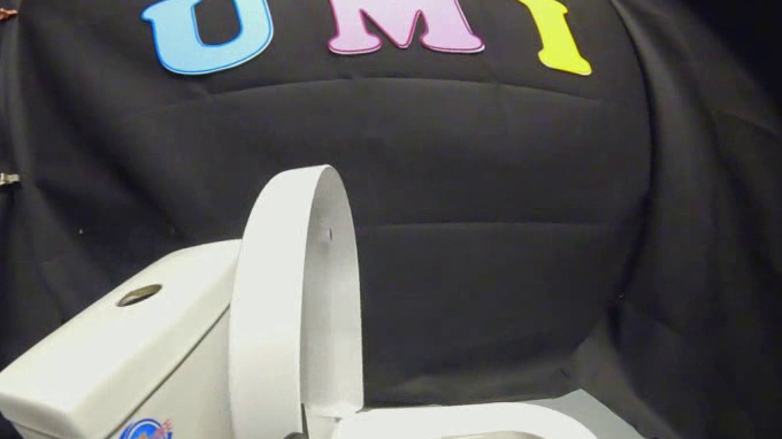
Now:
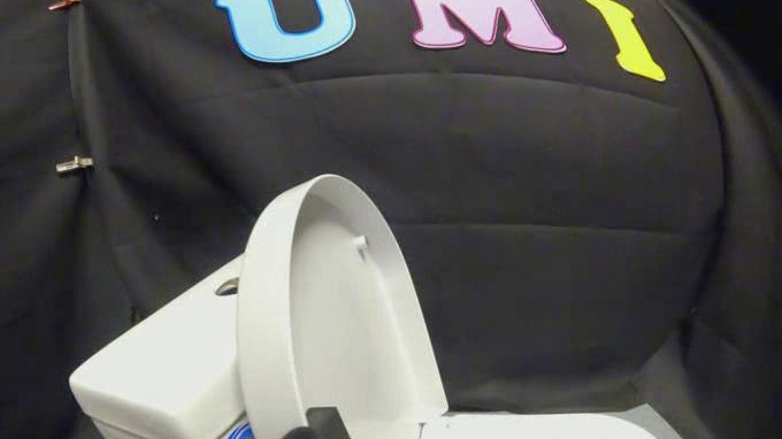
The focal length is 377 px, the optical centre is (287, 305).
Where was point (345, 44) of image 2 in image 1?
[261, 53]
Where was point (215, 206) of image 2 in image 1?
[136, 218]
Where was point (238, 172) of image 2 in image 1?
[156, 185]
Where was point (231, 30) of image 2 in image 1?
[153, 43]
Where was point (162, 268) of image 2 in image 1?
[88, 281]
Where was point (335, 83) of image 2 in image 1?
[249, 93]
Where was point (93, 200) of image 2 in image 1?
[20, 216]
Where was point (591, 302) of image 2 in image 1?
[511, 295]
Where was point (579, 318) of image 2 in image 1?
[499, 311]
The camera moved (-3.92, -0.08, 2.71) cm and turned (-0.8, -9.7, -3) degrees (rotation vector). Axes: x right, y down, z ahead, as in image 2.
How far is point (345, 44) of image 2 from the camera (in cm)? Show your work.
Match in image 1: (261, 53)
Lens distortion: too large to triangulate
Estimated depth: about 60.0 cm
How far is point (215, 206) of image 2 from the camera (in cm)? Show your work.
Match in image 1: (136, 218)
Lens distortion: too large to triangulate
Estimated depth: about 89.9 cm
